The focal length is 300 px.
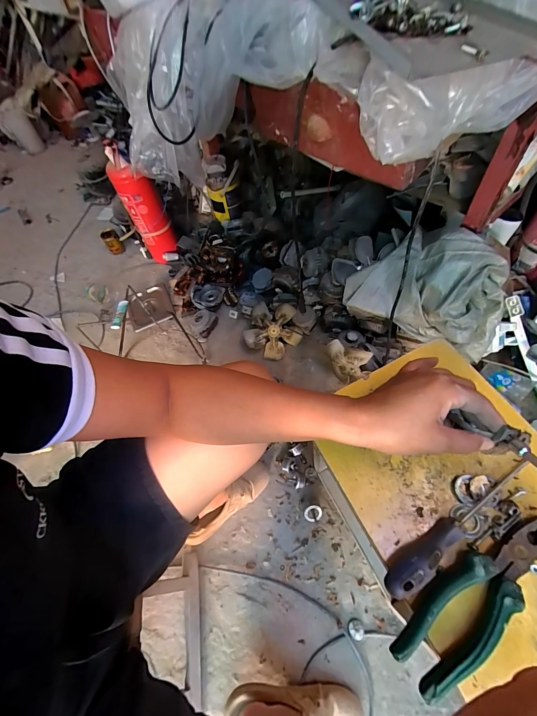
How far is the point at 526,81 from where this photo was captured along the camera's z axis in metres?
0.425

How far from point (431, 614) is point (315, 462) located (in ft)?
1.395

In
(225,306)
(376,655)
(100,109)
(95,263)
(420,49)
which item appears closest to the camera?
(420,49)

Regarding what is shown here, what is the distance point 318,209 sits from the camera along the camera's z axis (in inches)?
45.89

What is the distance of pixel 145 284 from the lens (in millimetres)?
1181

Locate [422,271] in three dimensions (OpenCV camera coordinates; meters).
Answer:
(0.363, -0.203, 0.714)

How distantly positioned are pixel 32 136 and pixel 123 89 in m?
1.575

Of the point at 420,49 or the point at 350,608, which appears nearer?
the point at 420,49

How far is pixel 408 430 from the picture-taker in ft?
0.855

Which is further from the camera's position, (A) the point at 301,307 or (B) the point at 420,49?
(A) the point at 301,307

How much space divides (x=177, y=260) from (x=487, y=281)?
1024 millimetres

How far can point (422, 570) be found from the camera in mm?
291

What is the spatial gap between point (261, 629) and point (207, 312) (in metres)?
0.836

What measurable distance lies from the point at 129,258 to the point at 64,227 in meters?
0.438

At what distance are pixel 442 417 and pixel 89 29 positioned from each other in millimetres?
1177

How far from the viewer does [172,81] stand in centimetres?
57.5

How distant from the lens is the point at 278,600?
2.119ft

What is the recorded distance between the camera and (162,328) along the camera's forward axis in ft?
3.472

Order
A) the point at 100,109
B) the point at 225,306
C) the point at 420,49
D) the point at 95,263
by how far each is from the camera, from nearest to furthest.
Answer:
the point at 420,49
the point at 225,306
the point at 95,263
the point at 100,109

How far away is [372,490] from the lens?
0.354 metres

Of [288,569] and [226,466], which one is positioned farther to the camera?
[288,569]

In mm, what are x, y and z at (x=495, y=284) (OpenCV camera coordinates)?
(508, -164, 678)

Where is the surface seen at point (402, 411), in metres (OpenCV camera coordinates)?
(0.116, 0.047, 0.262)
